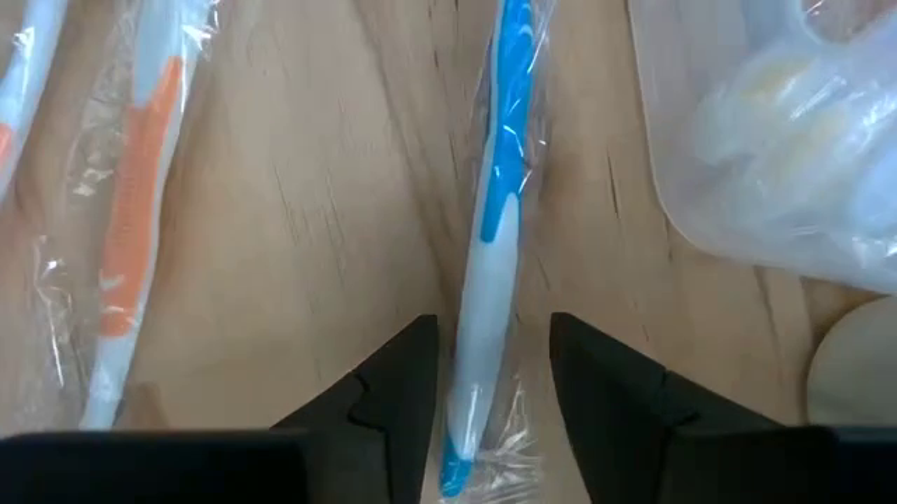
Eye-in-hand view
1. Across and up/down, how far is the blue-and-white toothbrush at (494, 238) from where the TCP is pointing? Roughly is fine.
0 cm to the left / 2 cm up
